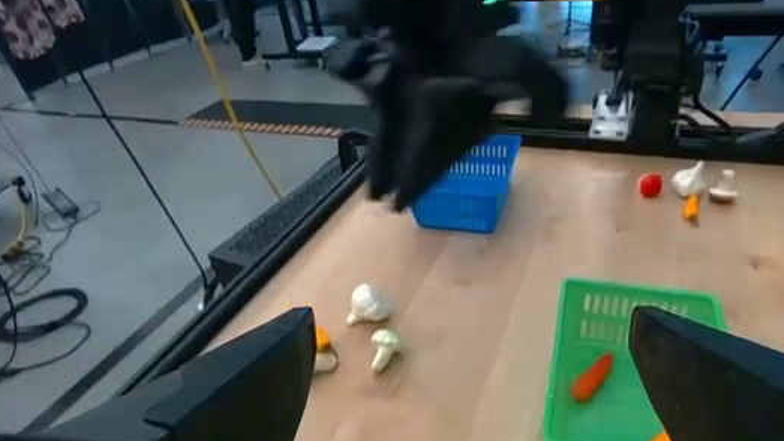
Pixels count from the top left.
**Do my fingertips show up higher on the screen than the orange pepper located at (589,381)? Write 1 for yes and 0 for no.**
1

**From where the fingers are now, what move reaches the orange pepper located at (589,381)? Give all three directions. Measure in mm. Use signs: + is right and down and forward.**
+109, +158, +209

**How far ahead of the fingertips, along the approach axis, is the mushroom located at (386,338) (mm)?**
252

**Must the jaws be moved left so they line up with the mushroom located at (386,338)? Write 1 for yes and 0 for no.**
1

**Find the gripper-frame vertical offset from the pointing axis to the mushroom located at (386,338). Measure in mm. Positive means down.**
+146

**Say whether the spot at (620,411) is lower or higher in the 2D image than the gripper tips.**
lower

